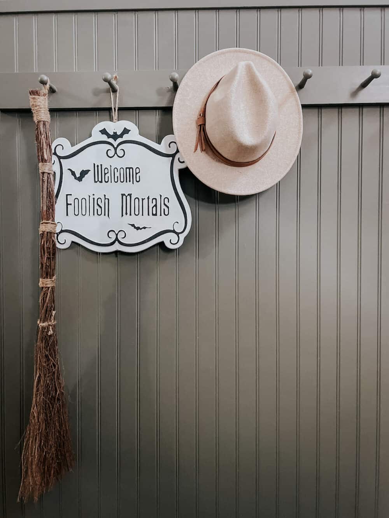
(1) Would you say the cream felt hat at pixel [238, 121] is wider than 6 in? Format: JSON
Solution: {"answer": true}
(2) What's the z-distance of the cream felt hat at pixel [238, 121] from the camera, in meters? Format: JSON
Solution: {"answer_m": 0.839}
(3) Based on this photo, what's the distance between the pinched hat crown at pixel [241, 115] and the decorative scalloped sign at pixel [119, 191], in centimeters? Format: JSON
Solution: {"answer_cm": 36.7}
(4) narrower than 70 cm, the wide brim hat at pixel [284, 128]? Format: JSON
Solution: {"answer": true}
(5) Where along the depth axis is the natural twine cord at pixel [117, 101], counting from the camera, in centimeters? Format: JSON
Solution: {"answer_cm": 96.4}
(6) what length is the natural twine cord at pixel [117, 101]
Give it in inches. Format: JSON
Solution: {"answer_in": 4.9}
